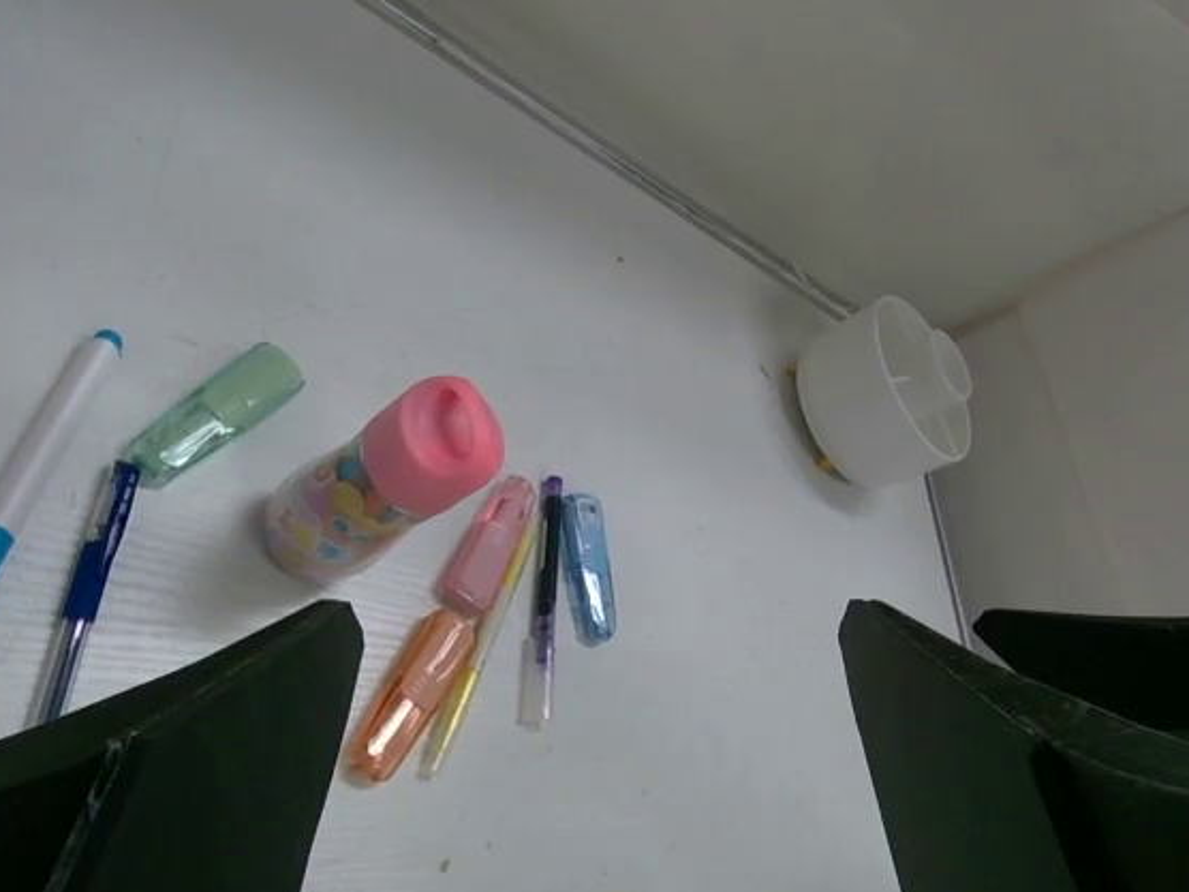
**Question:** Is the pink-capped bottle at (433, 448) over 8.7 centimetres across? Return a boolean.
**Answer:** False

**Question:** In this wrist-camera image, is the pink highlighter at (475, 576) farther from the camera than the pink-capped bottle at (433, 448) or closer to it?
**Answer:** Farther.

